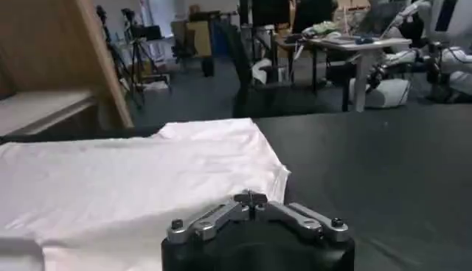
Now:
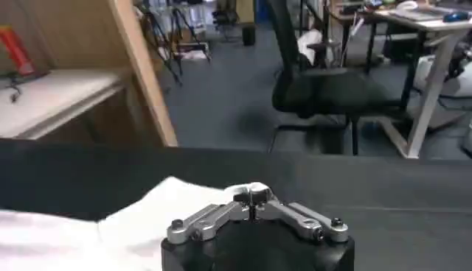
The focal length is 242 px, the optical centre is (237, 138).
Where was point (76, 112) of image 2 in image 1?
[54, 120]
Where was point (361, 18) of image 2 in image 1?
[301, 45]
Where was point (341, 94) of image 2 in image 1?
[290, 105]
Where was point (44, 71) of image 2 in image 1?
[9, 93]
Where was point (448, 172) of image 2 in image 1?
[340, 113]
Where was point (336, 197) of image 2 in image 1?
[273, 131]
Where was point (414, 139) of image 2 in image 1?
hidden
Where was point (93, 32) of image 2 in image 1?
[63, 55]
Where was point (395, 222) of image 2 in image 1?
[307, 136]
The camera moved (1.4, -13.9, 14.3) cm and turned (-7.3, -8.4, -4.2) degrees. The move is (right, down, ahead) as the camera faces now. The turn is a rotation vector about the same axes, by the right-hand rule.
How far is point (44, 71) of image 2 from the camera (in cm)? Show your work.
In image 1: (9, 93)
Lens distortion: small
Without the rotation = (9, 93) rotated by (7.3, 8.4, 4.2) degrees = (67, 53)
Parallax in x = 67 - 44 = 23 px
Pixels from centre = 67 - 237 = -170 px
Depth = (focal length · move right - pixels from centre · move ahead) / parallax = (242 · 1.4 - (-170) · 14.3) / 23 = (338.8 - (-2431)) / 23 = 2769.8 / 23 = 120.4 cm
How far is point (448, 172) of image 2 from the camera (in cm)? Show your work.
In image 1: (340, 113)
Lens distortion: small
Without the rotation = (340, 113) rotated by (7.3, 8.4, 4.2) degrees = (391, 88)
Parallax in y = 88 - 172 = -84 px
Pixels from centre = 88 - 138 = -50 px
Depth = (focal length · move down - pixels from centre · move ahead) / parallax = (242 · (-13.9) - (-50) · 14.3) / (-84) = (-3363.8 - (-715)) / (-84) = -2648.8 / (-84) = 31.5 cm
